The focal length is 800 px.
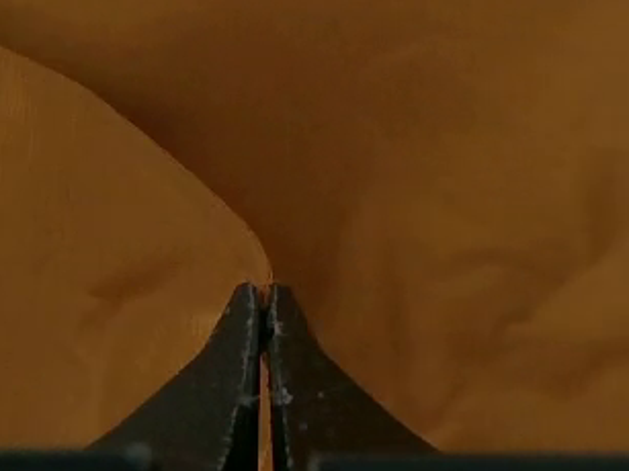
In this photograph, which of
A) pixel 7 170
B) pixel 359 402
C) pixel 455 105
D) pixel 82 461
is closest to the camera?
pixel 82 461

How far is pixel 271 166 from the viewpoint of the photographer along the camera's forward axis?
297 millimetres

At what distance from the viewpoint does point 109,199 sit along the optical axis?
10.92 inches

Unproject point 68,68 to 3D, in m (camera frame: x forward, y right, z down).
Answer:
(0.293, -0.092, -0.063)

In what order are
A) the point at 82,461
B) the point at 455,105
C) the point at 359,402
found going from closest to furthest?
1. the point at 82,461
2. the point at 359,402
3. the point at 455,105

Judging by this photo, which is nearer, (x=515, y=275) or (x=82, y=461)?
(x=82, y=461)

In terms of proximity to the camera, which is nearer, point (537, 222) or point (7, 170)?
point (7, 170)

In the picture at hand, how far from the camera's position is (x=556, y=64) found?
0.992ft

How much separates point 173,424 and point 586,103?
260 mm

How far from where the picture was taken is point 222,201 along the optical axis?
290 millimetres

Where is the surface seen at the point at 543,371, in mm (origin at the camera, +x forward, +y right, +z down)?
(301, 83, 49)

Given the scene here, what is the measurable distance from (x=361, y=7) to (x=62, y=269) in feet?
0.477

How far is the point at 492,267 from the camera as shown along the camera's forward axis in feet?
0.983

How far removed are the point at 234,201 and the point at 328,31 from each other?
0.240ft

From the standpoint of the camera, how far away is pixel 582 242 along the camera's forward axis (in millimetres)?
302

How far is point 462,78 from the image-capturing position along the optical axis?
30.0cm

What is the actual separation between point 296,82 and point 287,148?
2.5 centimetres

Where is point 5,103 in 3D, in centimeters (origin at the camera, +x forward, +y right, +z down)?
(27.6, -11.0, -4.7)

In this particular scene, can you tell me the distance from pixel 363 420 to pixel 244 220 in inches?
8.38

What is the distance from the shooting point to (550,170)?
30.2 centimetres

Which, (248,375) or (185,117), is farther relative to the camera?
(185,117)

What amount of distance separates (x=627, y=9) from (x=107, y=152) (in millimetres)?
202

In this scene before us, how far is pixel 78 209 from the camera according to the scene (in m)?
0.274
